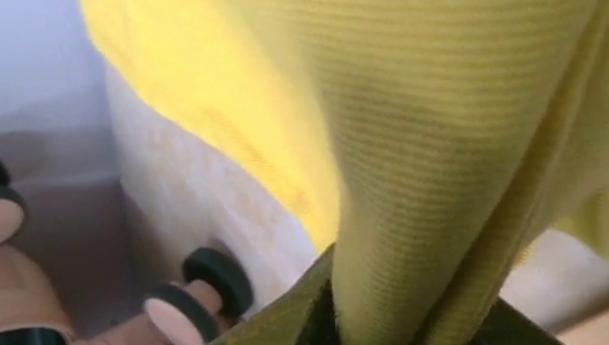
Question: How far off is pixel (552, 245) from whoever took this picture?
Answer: Around 183mm.

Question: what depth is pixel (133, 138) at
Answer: Approximately 490mm.

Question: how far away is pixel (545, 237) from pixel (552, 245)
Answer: It's about 3mm.

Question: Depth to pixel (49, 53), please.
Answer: I'd estimate 448mm.

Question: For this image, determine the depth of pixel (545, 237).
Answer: 184mm.

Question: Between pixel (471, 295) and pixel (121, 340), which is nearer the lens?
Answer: Pixel (471, 295) is closer.

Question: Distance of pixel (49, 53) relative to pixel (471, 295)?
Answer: Just about 418mm.

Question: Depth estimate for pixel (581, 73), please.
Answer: Around 77mm.

